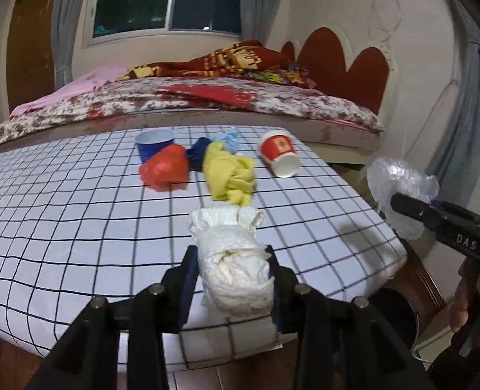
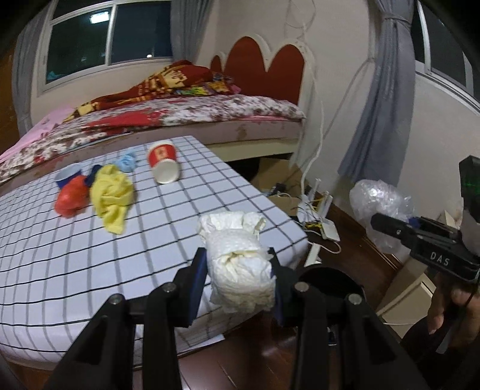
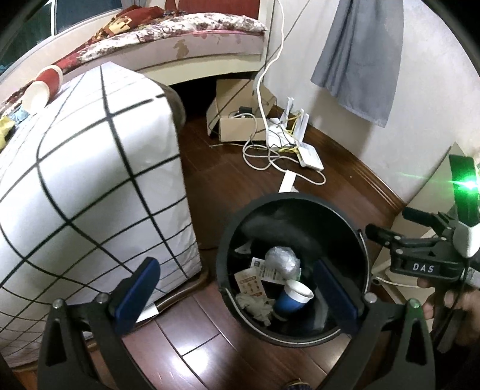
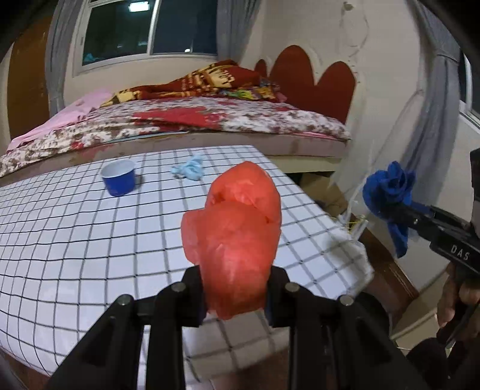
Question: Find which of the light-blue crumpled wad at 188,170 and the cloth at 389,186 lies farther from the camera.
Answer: The light-blue crumpled wad

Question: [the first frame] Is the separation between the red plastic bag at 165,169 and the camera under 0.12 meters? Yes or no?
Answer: No

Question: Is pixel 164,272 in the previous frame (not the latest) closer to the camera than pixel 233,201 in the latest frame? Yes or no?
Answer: No

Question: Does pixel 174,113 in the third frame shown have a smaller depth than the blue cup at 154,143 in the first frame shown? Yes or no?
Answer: Yes

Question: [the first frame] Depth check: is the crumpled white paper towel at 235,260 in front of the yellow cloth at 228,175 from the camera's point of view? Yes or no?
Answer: Yes

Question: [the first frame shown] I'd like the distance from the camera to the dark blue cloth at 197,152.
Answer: 0.326 meters

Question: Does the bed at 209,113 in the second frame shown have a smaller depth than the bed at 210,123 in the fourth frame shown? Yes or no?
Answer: No

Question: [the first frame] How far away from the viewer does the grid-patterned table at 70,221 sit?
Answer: 0.213 meters

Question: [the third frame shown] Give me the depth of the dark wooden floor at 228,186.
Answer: 0.625 meters

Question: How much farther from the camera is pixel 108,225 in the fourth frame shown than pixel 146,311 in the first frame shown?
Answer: 0.203 meters

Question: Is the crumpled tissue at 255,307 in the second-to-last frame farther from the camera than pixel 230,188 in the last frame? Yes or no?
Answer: Yes

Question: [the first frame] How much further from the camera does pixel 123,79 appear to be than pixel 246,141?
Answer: 0.499 meters

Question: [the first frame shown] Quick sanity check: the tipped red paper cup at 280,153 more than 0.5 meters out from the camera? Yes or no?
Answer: No

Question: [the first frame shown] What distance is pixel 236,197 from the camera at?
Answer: 0.279 meters

